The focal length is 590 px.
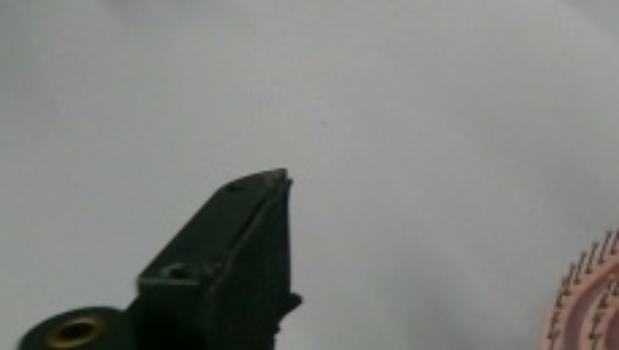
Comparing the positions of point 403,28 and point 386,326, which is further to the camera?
point 403,28

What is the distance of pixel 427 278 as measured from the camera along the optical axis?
0.171 metres

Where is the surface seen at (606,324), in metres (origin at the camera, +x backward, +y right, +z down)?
(-0.141, 0.076, 0.038)

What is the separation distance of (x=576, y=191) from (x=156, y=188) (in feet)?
0.468

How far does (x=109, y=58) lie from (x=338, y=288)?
0.152 meters

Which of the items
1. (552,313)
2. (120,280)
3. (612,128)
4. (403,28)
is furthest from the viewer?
(403,28)

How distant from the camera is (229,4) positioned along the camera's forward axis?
0.267 m

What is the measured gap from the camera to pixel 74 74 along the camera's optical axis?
266 millimetres

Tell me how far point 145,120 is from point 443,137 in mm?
116

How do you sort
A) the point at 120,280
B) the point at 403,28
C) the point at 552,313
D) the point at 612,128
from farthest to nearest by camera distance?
the point at 403,28 > the point at 120,280 > the point at 612,128 > the point at 552,313

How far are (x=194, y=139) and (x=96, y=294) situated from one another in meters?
0.062

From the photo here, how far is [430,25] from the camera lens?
0.746ft

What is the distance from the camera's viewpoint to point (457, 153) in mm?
191

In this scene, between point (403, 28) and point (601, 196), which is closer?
point (601, 196)

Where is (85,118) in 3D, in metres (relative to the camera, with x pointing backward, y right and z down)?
(-0.249, -0.086, -0.023)

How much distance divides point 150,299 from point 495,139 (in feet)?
0.478

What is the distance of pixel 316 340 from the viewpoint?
0.559ft

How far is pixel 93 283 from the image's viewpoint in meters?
0.203

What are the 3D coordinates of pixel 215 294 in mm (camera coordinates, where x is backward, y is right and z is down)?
(-71, -10, 14)

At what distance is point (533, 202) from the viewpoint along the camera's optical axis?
174mm

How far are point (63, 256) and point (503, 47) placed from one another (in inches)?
6.68

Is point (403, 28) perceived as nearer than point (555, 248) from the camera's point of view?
No

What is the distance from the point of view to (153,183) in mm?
220
